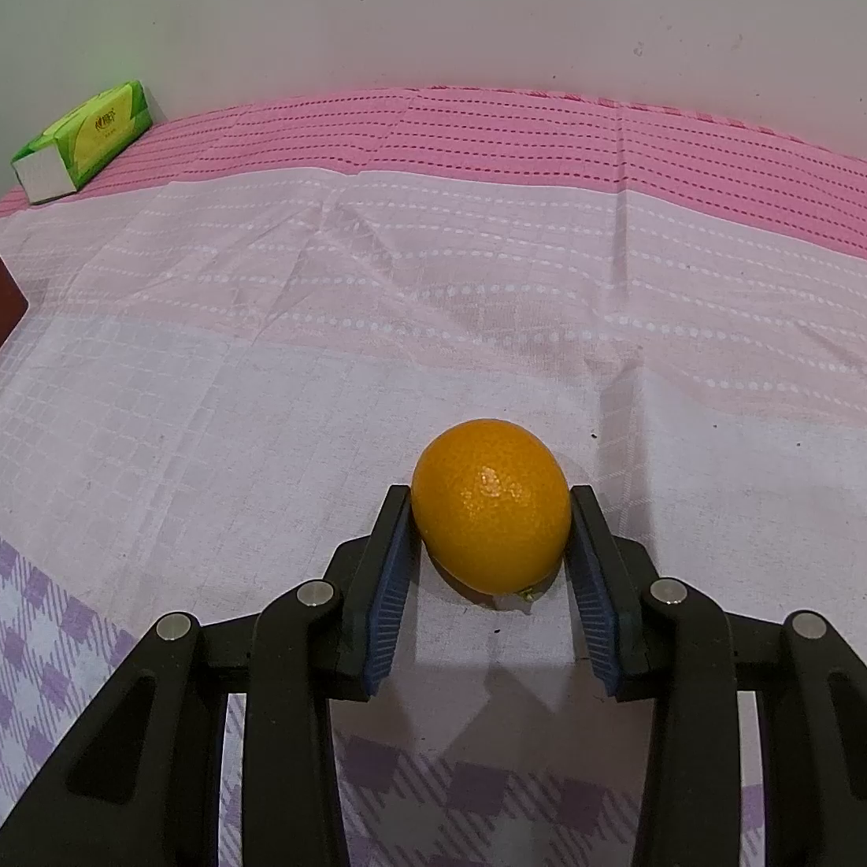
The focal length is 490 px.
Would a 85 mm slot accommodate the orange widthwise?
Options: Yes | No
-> Yes
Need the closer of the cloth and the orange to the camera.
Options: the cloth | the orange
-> the orange
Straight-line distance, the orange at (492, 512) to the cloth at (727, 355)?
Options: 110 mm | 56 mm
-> 110 mm
